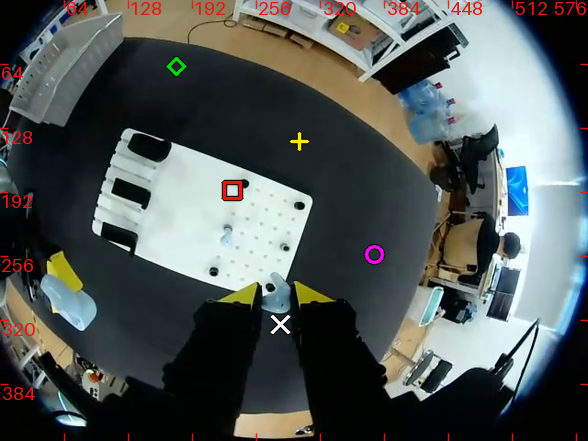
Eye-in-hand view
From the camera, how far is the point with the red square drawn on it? 240 millimeters
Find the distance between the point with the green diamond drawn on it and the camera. 209 millimeters
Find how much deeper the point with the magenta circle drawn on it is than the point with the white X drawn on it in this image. 50 millimeters
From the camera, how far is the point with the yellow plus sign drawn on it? 271 millimeters
